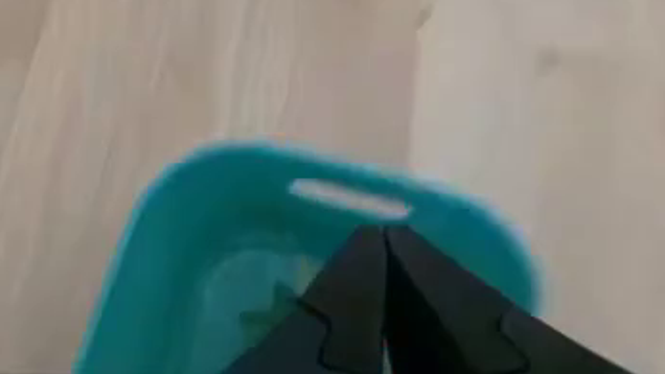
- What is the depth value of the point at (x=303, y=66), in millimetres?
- about 231 millimetres
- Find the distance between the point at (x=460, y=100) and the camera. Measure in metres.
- about 0.234 metres
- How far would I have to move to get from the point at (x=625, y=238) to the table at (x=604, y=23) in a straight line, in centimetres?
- about 8.8 centimetres
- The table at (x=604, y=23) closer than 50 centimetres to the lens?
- yes
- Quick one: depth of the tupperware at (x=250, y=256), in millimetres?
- about 205 millimetres
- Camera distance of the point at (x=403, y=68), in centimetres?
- about 23.5 centimetres
